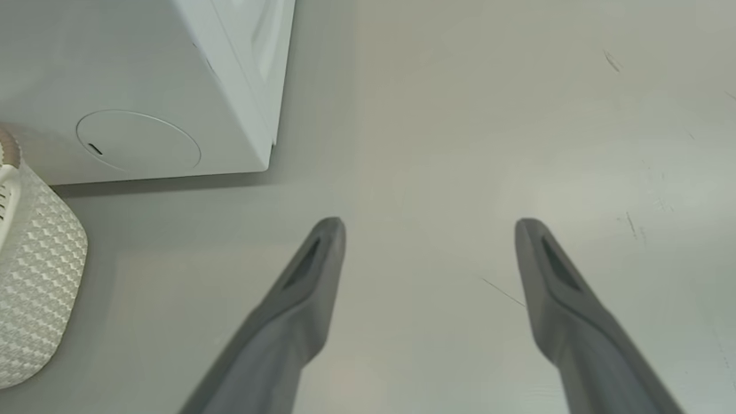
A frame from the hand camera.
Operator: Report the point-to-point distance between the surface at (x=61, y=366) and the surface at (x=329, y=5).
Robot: Roughly 61.9 cm.
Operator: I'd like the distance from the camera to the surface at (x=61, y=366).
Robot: 44.2 cm from the camera.
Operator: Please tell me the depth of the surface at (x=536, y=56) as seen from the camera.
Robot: Somewhere near 63.2 cm.
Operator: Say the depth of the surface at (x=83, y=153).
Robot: Roughly 47.5 cm from the viewpoint.
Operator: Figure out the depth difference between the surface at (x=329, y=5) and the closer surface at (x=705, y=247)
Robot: Estimated 28.8 cm.
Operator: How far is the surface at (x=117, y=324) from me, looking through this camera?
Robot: Roughly 46.2 cm.
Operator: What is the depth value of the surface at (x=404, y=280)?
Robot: Its depth is about 46.3 cm.
